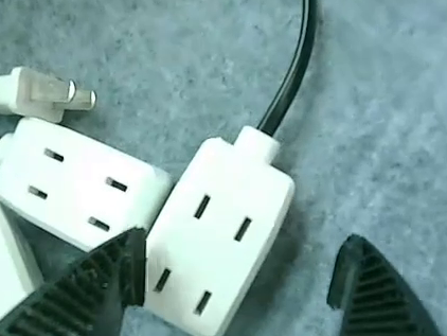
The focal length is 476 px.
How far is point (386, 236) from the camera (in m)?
0.157
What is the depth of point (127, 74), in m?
0.184
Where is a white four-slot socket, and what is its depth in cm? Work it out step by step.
Position in the image: (220, 231)
Edges: (166, 320), (267, 135)
Size in pixels = √((267 − 166)² + (320 − 135)²) = 211 px
True size ≈ 6.3 cm
Distance = focal length × true size ÷ size in pixels = 476 × 6.3 ÷ 211 = 14.2 cm
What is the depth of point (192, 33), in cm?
18.2
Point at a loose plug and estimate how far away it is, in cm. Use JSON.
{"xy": [29, 92], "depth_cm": 16.2}
